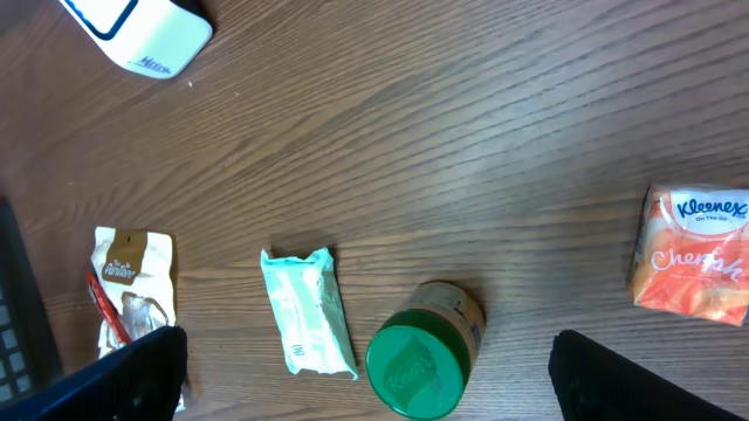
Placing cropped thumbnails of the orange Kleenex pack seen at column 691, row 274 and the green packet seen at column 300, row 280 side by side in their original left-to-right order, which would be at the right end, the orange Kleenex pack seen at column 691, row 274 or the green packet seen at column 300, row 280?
the orange Kleenex pack
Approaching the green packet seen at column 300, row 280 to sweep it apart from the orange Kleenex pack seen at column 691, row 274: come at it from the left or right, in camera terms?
right
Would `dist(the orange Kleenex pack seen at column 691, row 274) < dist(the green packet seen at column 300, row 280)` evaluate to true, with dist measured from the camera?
yes
